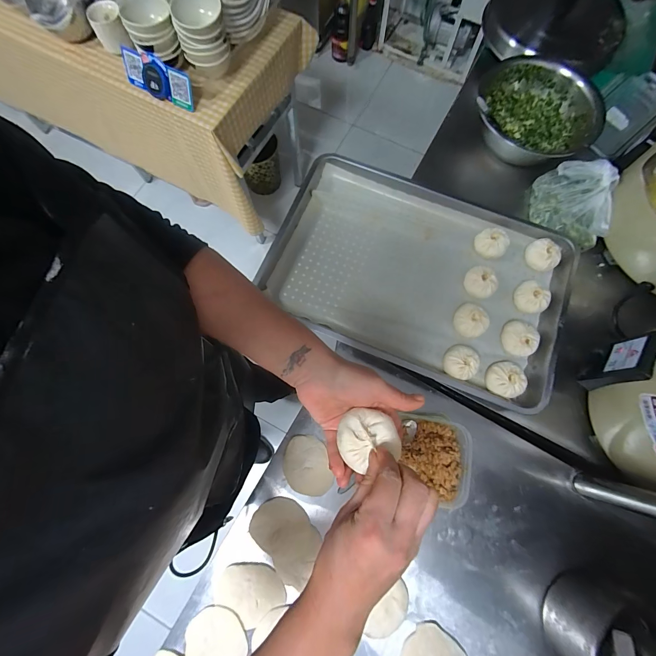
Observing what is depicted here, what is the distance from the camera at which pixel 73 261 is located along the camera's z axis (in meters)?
0.201

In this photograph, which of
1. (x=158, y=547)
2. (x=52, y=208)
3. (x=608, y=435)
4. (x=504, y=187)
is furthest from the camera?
(x=504, y=187)

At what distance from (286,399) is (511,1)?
140.9 cm

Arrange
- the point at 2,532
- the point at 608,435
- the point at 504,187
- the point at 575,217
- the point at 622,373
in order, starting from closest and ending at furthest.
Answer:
the point at 2,532
the point at 622,373
the point at 608,435
the point at 575,217
the point at 504,187

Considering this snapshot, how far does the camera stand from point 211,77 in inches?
36.21

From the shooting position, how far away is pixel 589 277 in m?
0.697

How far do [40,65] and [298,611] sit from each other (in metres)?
1.549

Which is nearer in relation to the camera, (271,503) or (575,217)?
(271,503)

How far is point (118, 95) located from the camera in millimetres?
941

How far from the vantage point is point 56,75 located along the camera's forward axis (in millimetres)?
996

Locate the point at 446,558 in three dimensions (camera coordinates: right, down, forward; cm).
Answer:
(20.3, 39.7, 54.4)

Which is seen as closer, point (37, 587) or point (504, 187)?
point (37, 587)

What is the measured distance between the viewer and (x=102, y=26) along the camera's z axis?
862mm

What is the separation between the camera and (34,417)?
18.0cm

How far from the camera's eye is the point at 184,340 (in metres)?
0.297

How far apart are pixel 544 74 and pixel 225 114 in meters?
0.818

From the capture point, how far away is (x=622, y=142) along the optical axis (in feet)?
2.610

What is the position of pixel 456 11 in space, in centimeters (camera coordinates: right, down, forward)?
(66.5, -163.4, 163.3)

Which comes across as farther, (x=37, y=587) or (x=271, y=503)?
(x=271, y=503)

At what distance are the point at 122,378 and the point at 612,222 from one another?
0.908 meters

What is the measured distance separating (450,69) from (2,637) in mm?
2536

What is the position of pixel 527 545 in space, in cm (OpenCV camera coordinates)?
(34.8, 38.0, 55.1)
